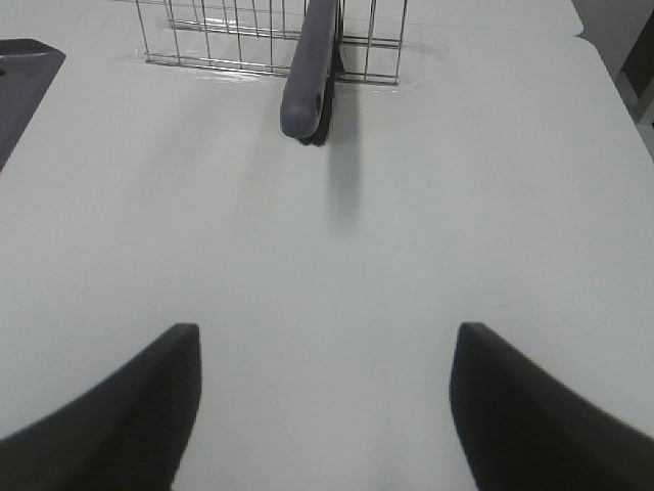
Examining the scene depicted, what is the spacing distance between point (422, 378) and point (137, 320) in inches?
8.44

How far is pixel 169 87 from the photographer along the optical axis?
0.578 meters

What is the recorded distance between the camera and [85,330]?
1.242ft

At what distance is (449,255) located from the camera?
0.438m

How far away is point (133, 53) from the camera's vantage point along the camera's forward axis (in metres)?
0.619

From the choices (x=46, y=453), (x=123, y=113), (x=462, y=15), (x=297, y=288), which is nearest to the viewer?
(x=46, y=453)

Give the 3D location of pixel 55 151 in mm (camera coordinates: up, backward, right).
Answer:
(73, -501, -263)

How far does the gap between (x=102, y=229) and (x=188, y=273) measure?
0.091 metres

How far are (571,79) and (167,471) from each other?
0.655 meters

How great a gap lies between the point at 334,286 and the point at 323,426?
0.110 m

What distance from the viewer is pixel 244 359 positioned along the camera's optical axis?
0.368 m

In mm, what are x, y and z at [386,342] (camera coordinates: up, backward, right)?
(-85, -382, 44)

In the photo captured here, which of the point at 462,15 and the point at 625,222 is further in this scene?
the point at 462,15

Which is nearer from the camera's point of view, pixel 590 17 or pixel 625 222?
pixel 625 222

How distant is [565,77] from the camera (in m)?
0.622

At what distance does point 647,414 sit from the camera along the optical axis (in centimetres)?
35.4

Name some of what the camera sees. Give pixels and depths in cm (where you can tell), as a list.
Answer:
- grey brush [309,75]: 36.8 cm
- wire rack [226,35]

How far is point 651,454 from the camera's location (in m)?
0.069
